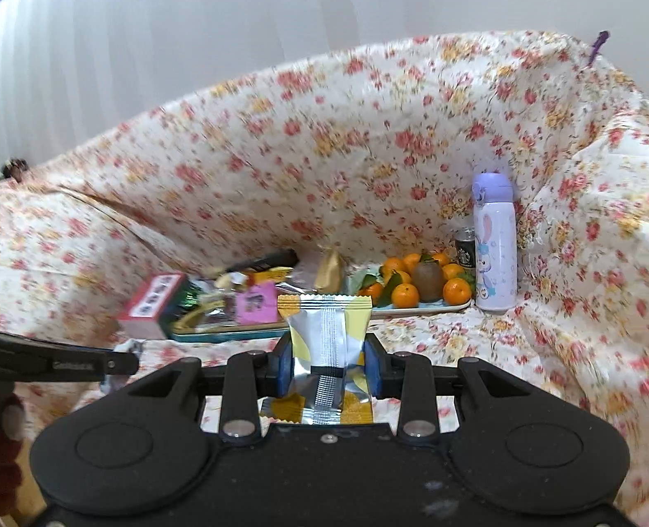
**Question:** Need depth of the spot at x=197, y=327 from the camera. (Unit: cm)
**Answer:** Roughly 44.4 cm.

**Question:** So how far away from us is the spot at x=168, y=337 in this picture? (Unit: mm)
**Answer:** It's about 472 mm away.

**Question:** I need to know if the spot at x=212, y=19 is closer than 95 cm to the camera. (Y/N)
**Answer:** Y

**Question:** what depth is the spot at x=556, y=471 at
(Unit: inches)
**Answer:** 1.3 in or so.

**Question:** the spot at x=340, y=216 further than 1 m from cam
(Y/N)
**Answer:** N

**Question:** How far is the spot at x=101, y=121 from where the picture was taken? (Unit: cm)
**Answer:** Somewhere near 50.7 cm.

